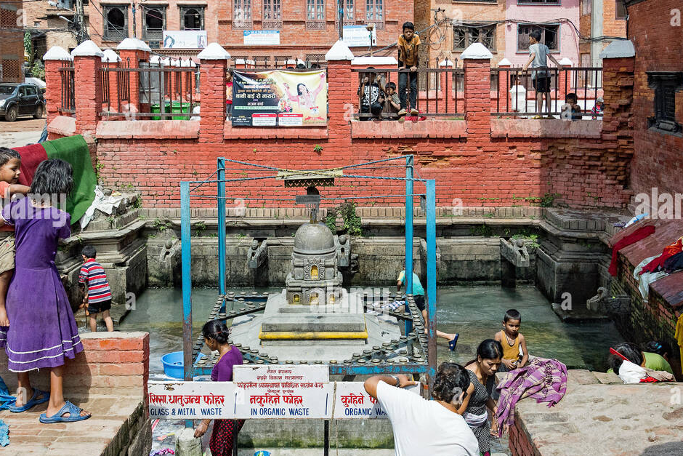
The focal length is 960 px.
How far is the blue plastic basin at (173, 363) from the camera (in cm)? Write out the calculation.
Edges: (176, 351), (176, 378)
Real span: about 31.5 cm
Span in pixels = 378 - 351 = 27 px
Distance = focal length * real span / span in pixels = 960 * 31.5 / 27 = 1120.0 cm
